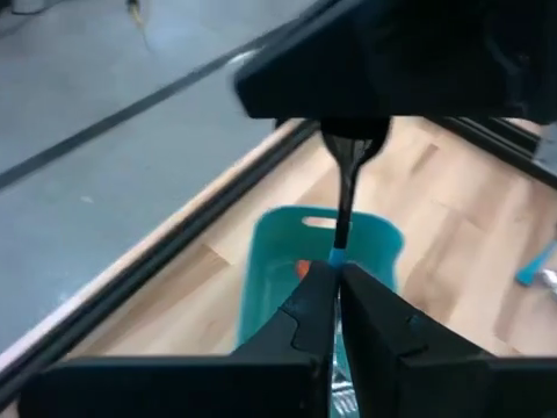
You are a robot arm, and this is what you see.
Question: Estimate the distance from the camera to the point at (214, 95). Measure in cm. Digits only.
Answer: 193.0

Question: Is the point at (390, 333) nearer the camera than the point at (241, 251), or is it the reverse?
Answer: point at (390, 333)

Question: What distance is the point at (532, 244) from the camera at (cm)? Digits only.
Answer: 46.2

